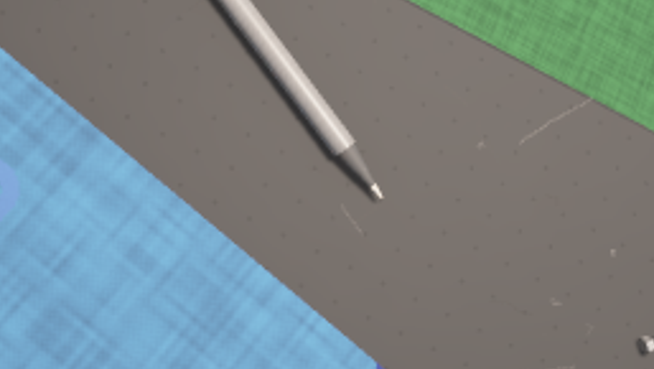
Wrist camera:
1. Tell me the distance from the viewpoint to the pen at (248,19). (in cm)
24.0 cm
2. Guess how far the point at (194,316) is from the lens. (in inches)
9.2 in
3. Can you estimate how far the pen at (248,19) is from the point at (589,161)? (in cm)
11.6 cm
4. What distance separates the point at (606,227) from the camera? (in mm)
263 mm
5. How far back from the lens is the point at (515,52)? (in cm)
105.1 cm
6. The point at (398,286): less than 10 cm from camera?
no
